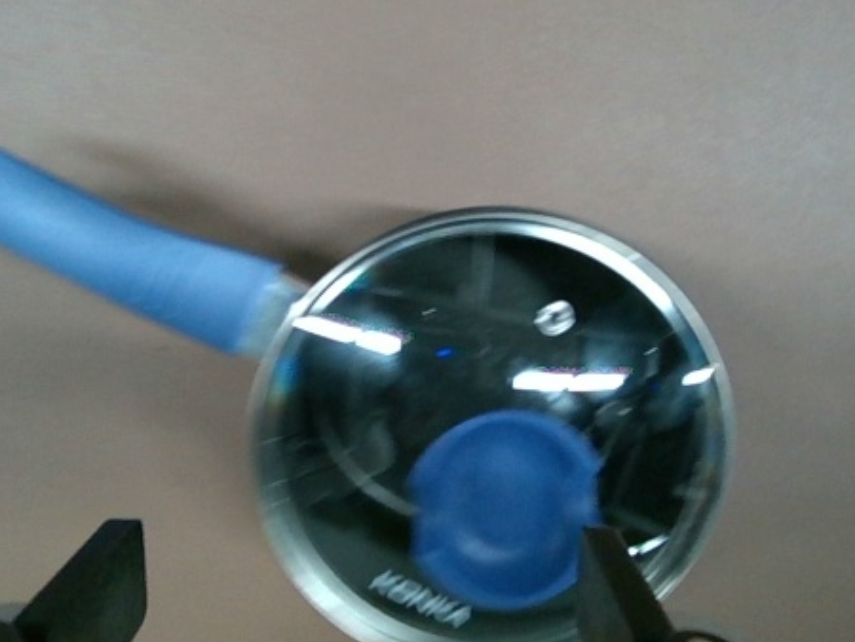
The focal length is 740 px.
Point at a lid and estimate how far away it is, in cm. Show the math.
Location: (498, 384)
Edges: (257, 436), (730, 436)
Size in pixels = 730 − 257 = 473 px
Actual size ≈ 17.3 cm
Depth = focal length × actual size / size in pixels = 740 × 17.3 / 473 = 27.1 cm
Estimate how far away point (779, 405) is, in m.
0.346
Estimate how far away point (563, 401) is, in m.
0.285
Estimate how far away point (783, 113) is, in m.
0.325
